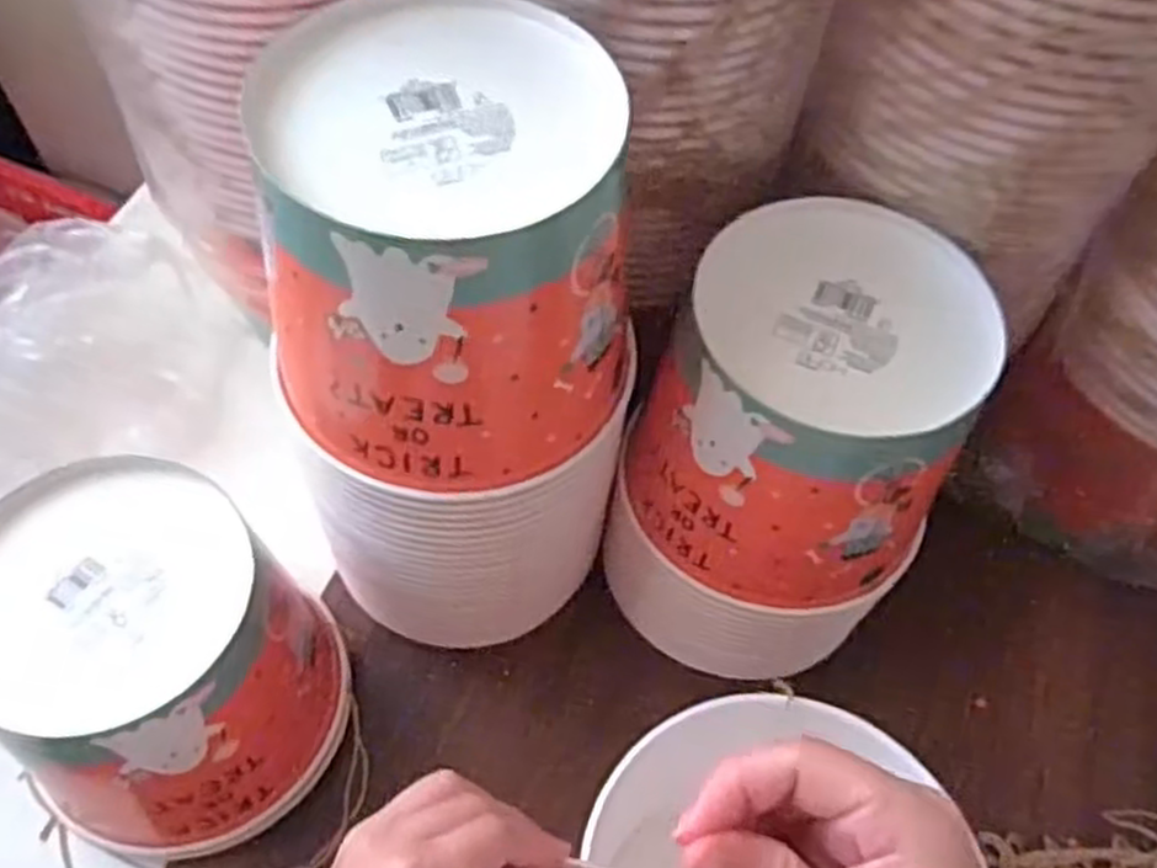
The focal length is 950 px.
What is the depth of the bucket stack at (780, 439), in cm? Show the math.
Opposite edges: (899, 213), (685, 668)
Physical size ≈ 25.7 cm
Size in pixels = sqrt((899 - 685)^2 + (668 - 213)^2) = 503 px
Depth = focal length * physical size / size in pixels = 950 * 25.7 / 503 = 48.5 cm
